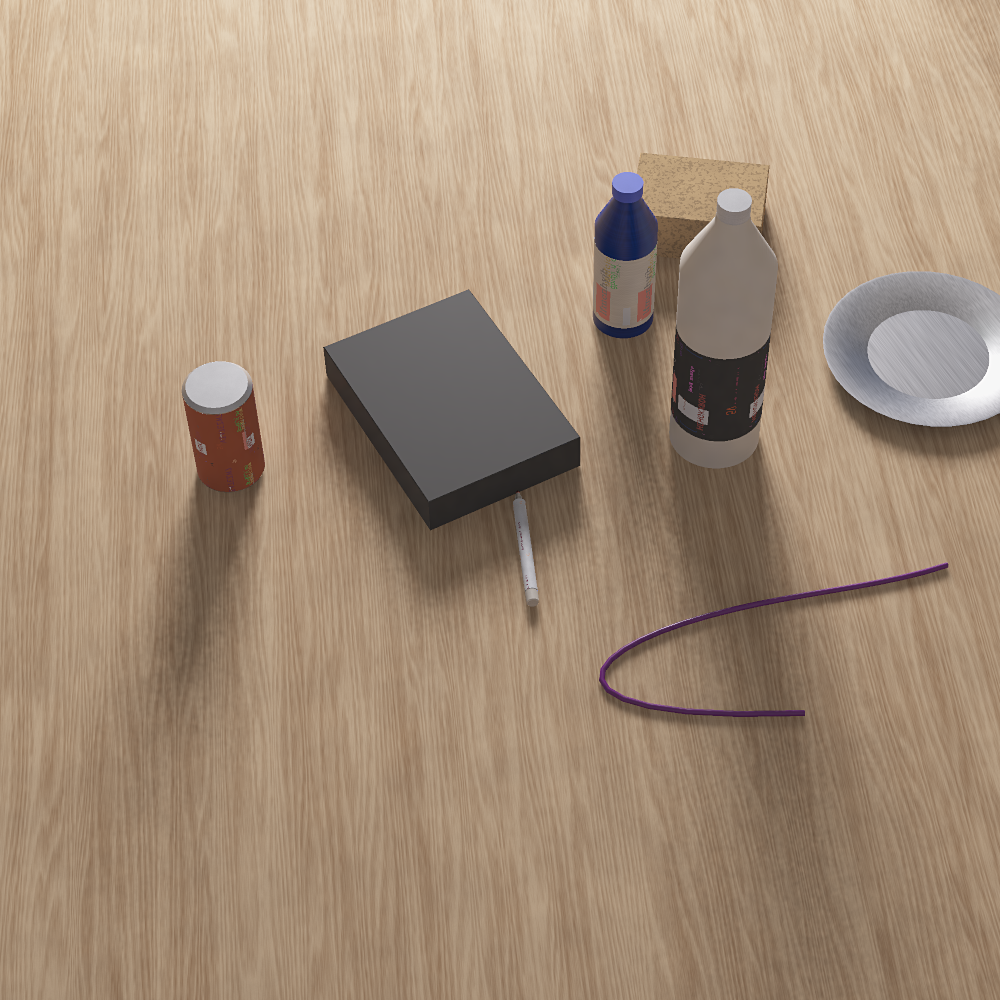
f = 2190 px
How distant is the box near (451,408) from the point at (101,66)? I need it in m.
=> 0.70 metres
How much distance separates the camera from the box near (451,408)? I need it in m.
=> 2.12 metres
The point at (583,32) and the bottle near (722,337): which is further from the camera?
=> The point at (583,32)
